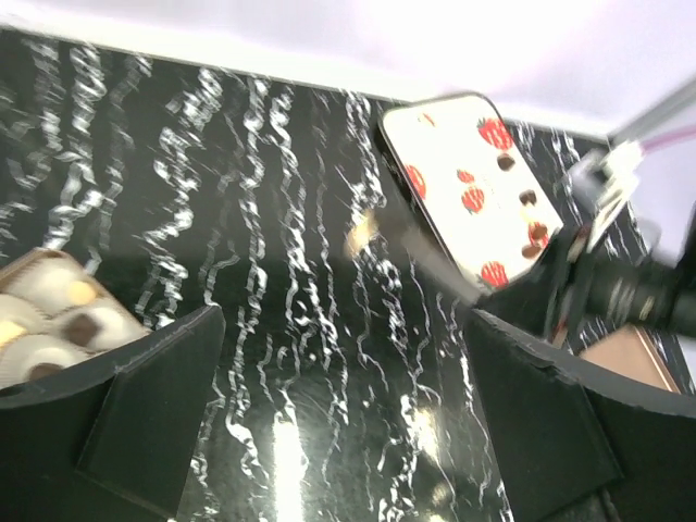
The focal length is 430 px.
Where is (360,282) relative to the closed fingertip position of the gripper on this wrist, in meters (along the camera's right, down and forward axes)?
(0.017, 0.005, 0.449)

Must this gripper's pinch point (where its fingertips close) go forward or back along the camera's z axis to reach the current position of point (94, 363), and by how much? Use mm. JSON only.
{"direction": "back", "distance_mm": 57}

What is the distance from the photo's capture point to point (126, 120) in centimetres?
56.7

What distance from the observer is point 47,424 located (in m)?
0.063

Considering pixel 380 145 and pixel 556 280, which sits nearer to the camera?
pixel 556 280

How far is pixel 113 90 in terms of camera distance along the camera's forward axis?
576 millimetres

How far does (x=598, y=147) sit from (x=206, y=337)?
1006mm

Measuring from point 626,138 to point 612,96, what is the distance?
0.140m

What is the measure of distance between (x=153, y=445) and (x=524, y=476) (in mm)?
89

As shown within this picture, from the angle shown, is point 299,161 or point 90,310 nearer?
point 90,310

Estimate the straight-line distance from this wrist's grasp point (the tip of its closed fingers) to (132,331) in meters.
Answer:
0.385

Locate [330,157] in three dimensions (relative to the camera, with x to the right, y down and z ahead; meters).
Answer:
(-0.030, -0.167, 0.657)

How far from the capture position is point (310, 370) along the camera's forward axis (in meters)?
0.532

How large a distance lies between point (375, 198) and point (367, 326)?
0.204 metres

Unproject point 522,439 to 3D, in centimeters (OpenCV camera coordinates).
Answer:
(4.3, 4.3, 10.4)

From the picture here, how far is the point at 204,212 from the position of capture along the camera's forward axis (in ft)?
1.833

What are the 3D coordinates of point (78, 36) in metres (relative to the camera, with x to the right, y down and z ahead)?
(-0.378, -0.319, 0.586)

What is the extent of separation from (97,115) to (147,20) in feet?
0.536

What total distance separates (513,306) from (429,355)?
25.0cm

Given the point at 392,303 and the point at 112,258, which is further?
the point at 392,303

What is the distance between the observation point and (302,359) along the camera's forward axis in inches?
21.02

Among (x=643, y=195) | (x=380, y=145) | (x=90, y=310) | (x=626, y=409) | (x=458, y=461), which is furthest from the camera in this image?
(x=643, y=195)

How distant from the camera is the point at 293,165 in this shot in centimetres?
62.9

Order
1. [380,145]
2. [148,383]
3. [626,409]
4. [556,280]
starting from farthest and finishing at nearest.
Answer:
[380,145] > [556,280] > [148,383] > [626,409]

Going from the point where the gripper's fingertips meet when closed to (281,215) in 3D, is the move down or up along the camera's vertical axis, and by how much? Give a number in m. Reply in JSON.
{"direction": "up", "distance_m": 0.088}

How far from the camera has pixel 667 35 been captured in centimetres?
70.7

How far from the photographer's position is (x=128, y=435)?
87 mm
